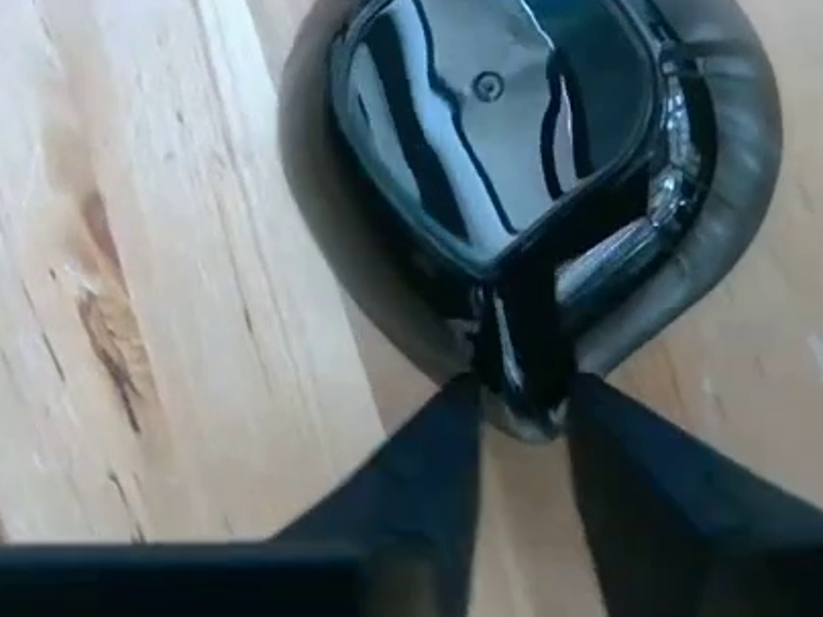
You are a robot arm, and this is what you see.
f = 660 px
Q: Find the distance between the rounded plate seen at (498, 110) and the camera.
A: around 3.8 inches
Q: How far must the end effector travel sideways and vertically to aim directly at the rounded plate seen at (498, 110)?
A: left 0.2 inches, up 1.8 inches
